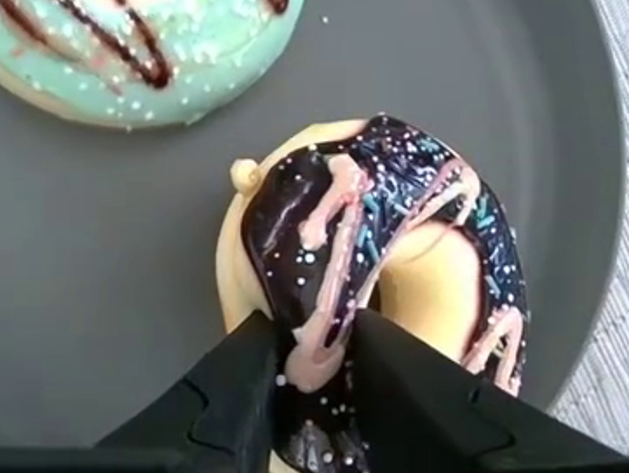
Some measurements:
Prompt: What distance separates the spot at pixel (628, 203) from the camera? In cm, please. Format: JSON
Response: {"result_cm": 19.1}

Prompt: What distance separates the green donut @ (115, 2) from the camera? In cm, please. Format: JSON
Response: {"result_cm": 10.3}

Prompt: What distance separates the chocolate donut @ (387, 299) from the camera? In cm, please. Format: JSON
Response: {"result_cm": 11.8}

